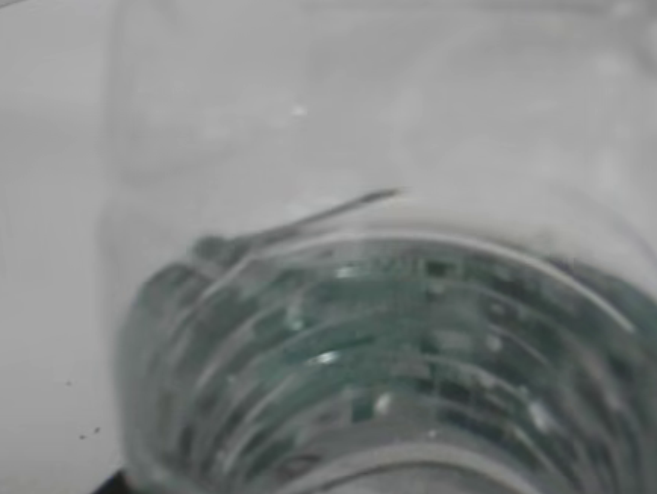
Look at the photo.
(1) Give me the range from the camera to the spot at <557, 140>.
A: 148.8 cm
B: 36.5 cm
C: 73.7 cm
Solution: B
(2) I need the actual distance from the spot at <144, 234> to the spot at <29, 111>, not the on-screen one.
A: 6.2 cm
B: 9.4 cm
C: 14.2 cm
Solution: C
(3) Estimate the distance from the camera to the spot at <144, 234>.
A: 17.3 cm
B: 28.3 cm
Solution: B
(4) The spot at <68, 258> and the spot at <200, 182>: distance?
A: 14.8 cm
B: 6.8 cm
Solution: B
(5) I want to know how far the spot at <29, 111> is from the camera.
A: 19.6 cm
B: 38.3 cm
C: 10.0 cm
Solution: B
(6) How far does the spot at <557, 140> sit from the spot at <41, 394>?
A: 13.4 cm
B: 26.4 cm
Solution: B
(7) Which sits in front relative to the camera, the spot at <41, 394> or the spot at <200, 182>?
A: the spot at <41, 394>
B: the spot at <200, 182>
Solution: A
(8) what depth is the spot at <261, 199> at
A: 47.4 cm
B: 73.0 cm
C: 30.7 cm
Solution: C
